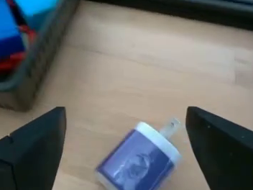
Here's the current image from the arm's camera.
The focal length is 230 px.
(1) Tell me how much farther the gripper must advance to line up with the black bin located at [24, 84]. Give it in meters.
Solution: Looks like 0.017 meters.
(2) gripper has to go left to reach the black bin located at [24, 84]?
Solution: Yes
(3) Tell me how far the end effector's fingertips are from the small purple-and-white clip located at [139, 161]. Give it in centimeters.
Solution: approx 2.3 centimeters
